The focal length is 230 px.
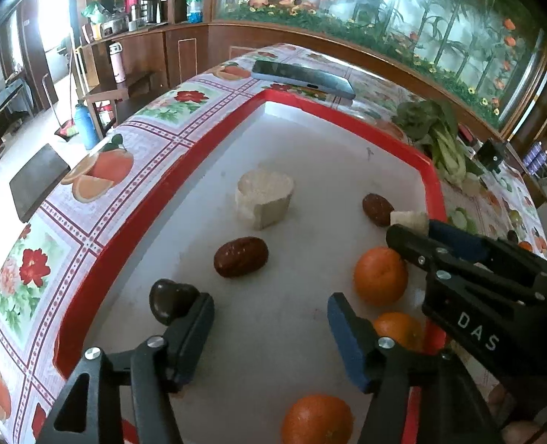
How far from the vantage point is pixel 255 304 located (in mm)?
123

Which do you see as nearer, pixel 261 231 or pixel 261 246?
pixel 261 246

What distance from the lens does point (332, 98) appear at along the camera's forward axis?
0.294m

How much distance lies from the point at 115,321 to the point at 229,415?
8.4 centimetres

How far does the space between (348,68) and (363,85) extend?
81 millimetres

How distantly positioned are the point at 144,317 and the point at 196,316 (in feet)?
0.154

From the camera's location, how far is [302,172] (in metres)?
0.187

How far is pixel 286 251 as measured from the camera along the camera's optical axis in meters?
0.145

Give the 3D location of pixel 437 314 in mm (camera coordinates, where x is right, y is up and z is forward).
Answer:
(61, -33, 63)

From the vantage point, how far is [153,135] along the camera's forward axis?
0.186 meters

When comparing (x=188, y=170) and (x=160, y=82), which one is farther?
(x=160, y=82)

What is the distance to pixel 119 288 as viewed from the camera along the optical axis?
111mm

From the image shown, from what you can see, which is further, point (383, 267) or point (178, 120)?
point (178, 120)

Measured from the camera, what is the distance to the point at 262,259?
128mm

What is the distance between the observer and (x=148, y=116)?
20.0cm

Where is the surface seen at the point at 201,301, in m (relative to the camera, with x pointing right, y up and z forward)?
(-0.034, -0.037, 0.100)

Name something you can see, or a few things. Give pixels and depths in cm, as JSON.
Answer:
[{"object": "pale sugarcane chunk", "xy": [263, 198], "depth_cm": 13.2}, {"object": "red-rimmed white tray", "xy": [154, 211], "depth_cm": 13.2}, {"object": "dark chestnut", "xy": [169, 300], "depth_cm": 9.9}]

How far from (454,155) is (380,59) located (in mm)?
926
